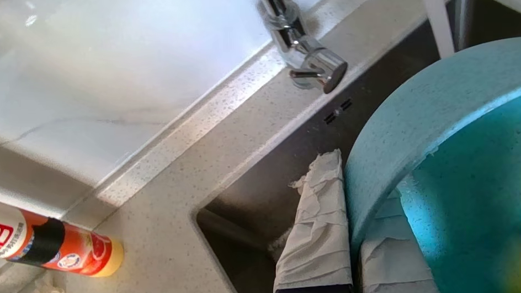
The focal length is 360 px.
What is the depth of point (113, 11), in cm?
36.3
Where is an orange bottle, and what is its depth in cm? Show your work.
Pixel: (1, 231)
Opposite edges: (26, 263), (41, 215)
Span in pixels = √((41 − 26)² + (263 − 215)²) = 50 px
True span ≈ 5.1 cm
Distance = focal length × true span ÷ span in pixels = 360 × 5.1 ÷ 50 = 36.7 cm
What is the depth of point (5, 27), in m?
0.32
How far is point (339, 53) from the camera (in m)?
0.51
